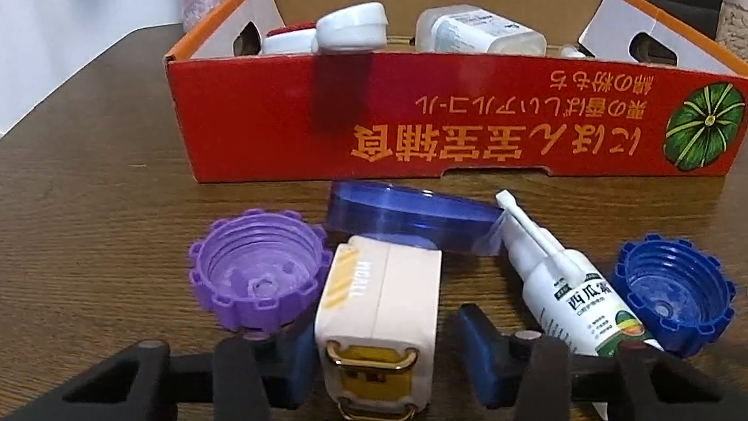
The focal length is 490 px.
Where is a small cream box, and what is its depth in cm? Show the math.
Location: (377, 327)
Opposite edges: (315, 325), (436, 335)
Span in pixels = sqrt((436 - 315)**2 + (335 - 325)**2) = 121 px
True span ~ 3.0 cm
Distance from the camera = focal length * true span / span in pixels = 490 * 3.0 / 121 = 12.1 cm
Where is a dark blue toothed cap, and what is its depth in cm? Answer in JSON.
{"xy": [673, 288], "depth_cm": 16.4}
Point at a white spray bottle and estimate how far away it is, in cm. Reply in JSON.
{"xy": [566, 288], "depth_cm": 15.0}
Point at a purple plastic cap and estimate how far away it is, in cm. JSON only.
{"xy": [257, 275], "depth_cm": 16.6}
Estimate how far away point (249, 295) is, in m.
0.16
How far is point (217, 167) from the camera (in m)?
0.23
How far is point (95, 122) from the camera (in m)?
0.31
